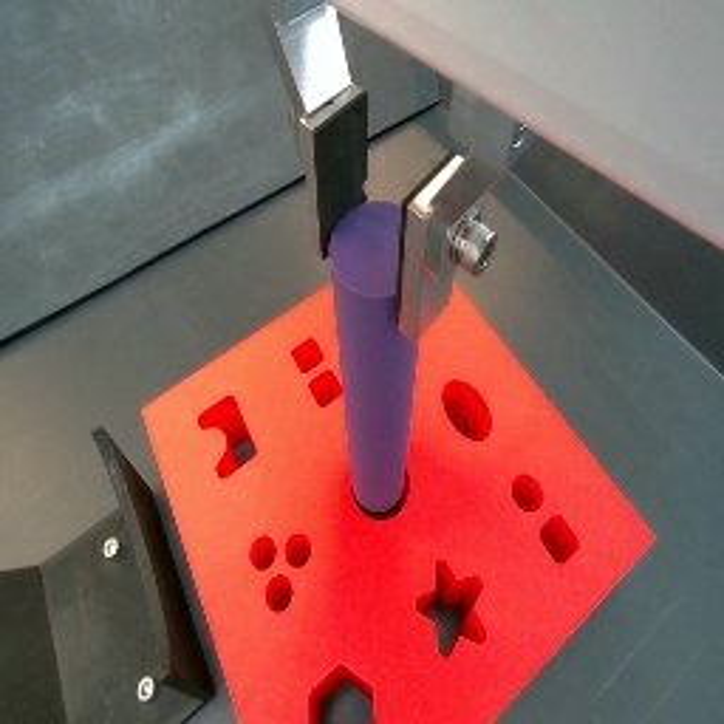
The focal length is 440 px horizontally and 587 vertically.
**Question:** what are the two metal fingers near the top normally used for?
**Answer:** gripping and holding objects

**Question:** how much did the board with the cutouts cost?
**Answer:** i can't tell the price of the board from a photo.

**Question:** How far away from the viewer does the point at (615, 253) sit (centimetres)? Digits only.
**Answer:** 39.2

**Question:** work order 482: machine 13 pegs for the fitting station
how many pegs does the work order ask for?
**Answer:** the work order asks for 13 pegs.

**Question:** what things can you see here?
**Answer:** there's a purple rod held by metal gripper fingers, a red board with shaped holes, and a dark bracket with two screws on a grey surface.

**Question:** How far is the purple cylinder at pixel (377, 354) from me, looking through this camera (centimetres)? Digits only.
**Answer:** 15.7

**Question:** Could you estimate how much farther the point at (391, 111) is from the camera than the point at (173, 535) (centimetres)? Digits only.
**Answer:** 19.1

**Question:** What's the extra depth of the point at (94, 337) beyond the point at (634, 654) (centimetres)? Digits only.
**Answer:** 11.7

